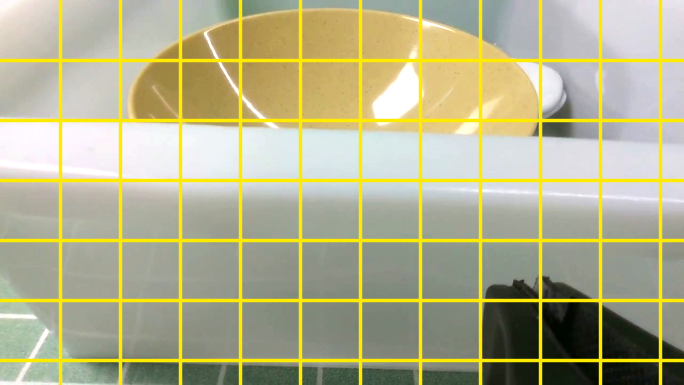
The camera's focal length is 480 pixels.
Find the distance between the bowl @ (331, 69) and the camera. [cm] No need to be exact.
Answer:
35 centimetres.
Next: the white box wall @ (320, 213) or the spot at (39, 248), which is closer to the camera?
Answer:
The white box wall @ (320, 213).
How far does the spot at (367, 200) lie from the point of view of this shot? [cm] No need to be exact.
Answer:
13 centimetres.
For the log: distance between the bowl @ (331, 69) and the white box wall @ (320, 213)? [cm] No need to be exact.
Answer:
24 centimetres.
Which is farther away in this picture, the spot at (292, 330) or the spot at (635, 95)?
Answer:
The spot at (635, 95).
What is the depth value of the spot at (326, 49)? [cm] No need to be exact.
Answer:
35 centimetres.
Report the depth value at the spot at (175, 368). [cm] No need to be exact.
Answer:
24 centimetres.
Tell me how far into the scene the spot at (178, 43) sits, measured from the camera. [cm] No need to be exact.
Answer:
30 centimetres.
